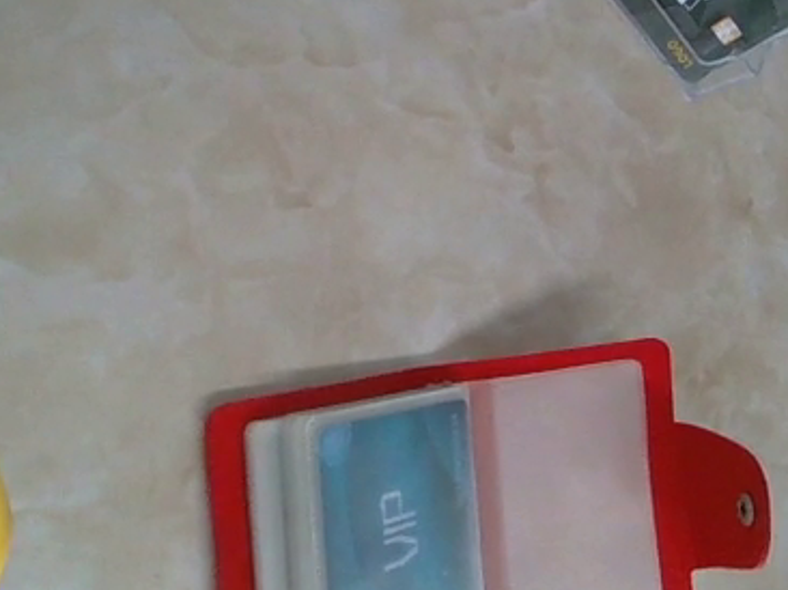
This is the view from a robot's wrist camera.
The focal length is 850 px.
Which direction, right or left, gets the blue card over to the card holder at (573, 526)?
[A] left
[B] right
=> B
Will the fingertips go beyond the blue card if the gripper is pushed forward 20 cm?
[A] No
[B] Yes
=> B
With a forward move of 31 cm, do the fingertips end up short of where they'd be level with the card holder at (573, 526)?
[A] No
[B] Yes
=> A
